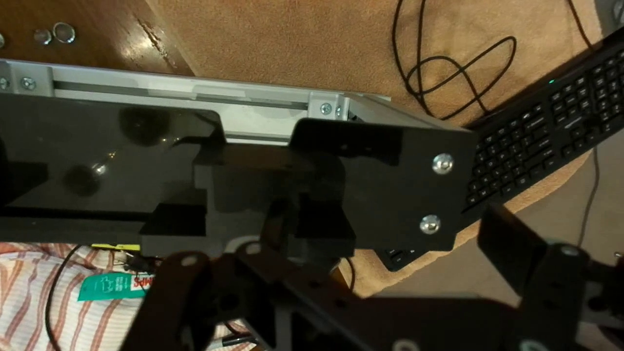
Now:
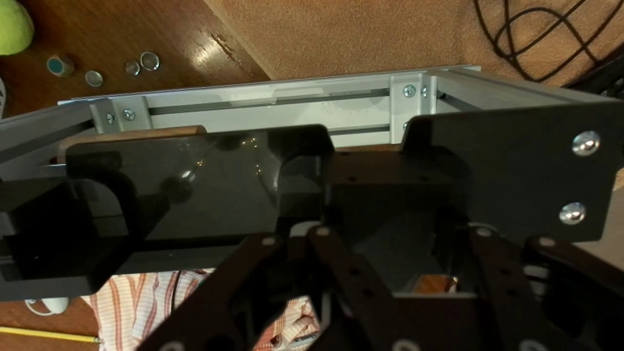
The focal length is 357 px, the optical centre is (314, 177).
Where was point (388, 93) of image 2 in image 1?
[306, 108]
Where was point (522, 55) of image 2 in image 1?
[428, 95]
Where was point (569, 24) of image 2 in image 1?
[467, 76]
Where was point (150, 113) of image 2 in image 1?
[54, 86]
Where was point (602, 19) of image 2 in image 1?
[493, 76]
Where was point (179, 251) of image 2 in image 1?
[44, 220]
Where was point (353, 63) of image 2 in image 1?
[278, 74]
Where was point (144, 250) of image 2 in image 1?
[3, 215]
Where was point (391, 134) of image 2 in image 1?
hidden
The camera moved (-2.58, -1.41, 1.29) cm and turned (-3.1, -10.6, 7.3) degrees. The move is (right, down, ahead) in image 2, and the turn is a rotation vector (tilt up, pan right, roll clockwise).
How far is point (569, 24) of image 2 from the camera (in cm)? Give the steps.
In image 1: (467, 76)
Lens distortion: small
With the camera's turn undone = (467, 76) rotated by (3.1, 10.6, -7.3) degrees = (539, 17)
Parallax in x = 539 - 569 = -30 px
Pixels from centre = 539 - 314 = 225 px
Depth = (focal length × move right - pixels from centre × move ahead) / parallax = (357 × (-2.58) - 225 × 1.29) / (-30) = (-921.06 - 290.25) / (-30) = -1211.31 / (-30) = 40.4 cm
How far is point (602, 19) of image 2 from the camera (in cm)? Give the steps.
In image 1: (493, 76)
Lens distortion: small
With the camera's turn undone = (493, 76) rotated by (3.1, 10.6, -7.3) degrees = (571, 11)
Parallax in x = 571 - 602 = -31 px
Pixels from centre = 571 - 314 = 257 px
Depth = (focal length × move right - pixels from centre × move ahead) / parallax = (357 × (-2.58) - 257 × 1.29) / (-31) = (-921.06 - 331.53) / (-31) = -1252.59 / (-31) = 40.4 cm
